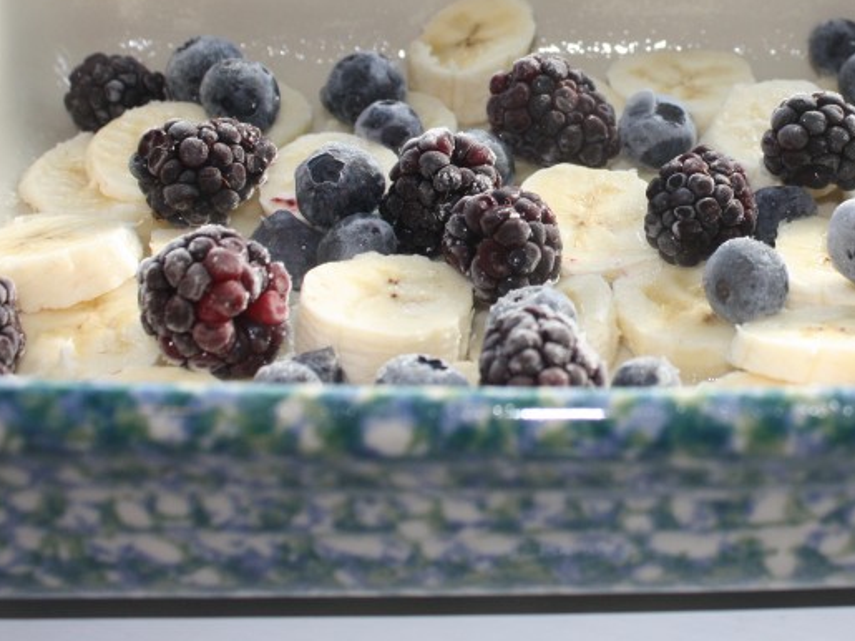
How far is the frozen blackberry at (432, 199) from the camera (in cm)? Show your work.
Edges: (492, 148), (401, 249)
Actual span ~ 2.6 cm
Apparent span = sqrt((492 - 401)**2 + (249 - 148)**2) = 136 px
Focal length ~ 2760 px
Depth = focal length * actual span / apparent span = 2760 * 2.6 / 136 = 52.8 cm
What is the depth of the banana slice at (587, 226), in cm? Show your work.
Edges: (521, 187), (647, 187)
Actual span ~ 2.5 cm
Apparent span = 647 - 521 = 126 px
Depth = focal length * actual span / apparent span = 2760 * 2.5 / 126 = 54.8 cm
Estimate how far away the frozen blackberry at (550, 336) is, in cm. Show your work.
Edges: (477, 372), (606, 372)
Actual span ~ 2.2 cm
Apparent span = 606 - 477 = 129 px
Depth = focal length * actual span / apparent span = 2760 * 2.2 / 129 = 47.1 cm
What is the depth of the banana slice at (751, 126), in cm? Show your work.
Edges: (808, 81), (754, 188)
Actual span ~ 2.4 cm
Apparent span = sqrt((808 - 754)**2 + (188 - 81)**2) = 120 px
Depth = focal length * actual span / apparent span = 2760 * 2.4 / 120 = 55.2 cm
